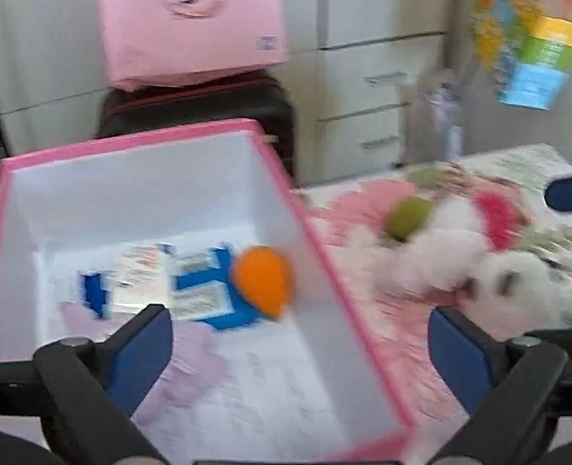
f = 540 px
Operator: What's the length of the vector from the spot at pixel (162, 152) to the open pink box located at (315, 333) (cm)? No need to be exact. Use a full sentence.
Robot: The vector from the spot at pixel (162, 152) to the open pink box located at (315, 333) has a length of 19 cm.
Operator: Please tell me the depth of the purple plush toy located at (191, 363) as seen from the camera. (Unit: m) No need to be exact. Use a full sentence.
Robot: The purple plush toy located at (191, 363) lies at roughly 0.35 m from the camera.
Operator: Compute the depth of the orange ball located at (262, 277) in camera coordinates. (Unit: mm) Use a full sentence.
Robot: Measured from the camera, the orange ball located at (262, 277) is 394 mm away.
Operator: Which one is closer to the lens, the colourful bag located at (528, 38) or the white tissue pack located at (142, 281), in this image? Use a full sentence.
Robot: The colourful bag located at (528, 38) and the white tissue pack located at (142, 281) differ in depth, and the closer of them is the white tissue pack.
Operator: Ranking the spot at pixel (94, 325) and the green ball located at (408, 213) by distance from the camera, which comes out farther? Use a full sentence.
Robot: In terms of distance to the camera, between the spot at pixel (94, 325) and the green ball located at (408, 213) the larger belongs to the green ball located at (408, 213).
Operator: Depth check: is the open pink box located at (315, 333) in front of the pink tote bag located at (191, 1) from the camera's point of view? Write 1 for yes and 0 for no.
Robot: 1
